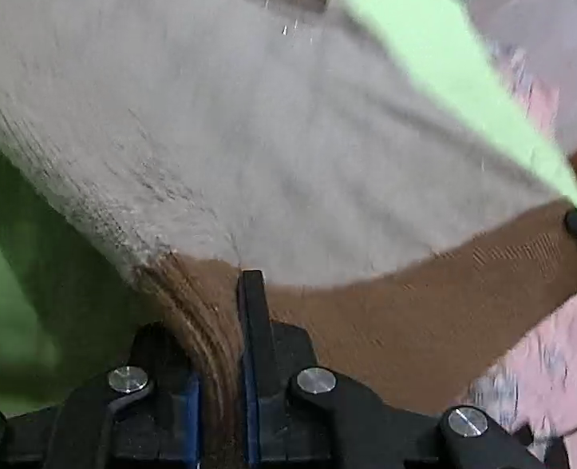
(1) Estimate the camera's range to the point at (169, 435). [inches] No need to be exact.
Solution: 3 inches
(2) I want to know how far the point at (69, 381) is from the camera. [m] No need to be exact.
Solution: 0.18 meters
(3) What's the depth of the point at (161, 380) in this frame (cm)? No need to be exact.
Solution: 8 centimeters
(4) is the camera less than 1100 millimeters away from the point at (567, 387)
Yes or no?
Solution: No
